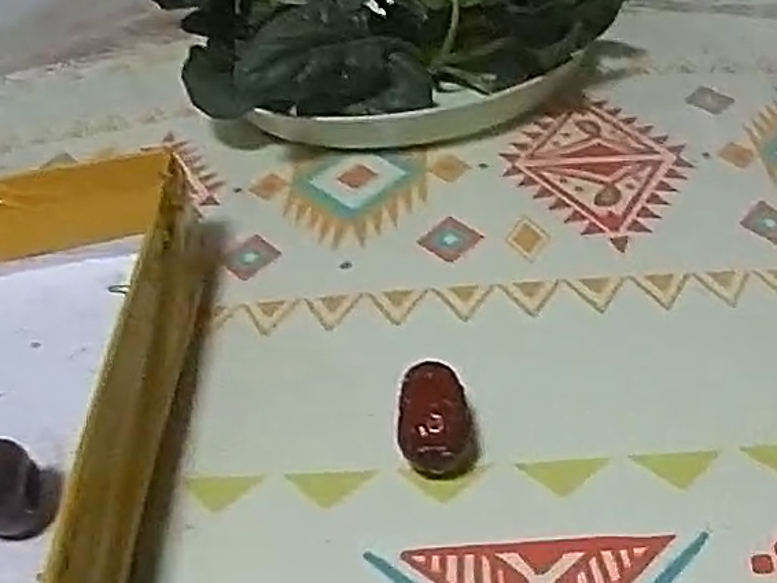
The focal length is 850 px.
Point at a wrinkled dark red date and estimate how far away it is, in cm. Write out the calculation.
Location: (434, 428)
Edge pixels: (437, 361), (437, 478)
Size in the image = 478 - 361 = 117 px
Physical size ≈ 3.1 cm
Distance = focal length * physical size / size in the image = 850 * 3.1 / 117 = 22.5 cm
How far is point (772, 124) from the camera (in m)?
0.316
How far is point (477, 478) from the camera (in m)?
0.219
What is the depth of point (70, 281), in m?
0.293
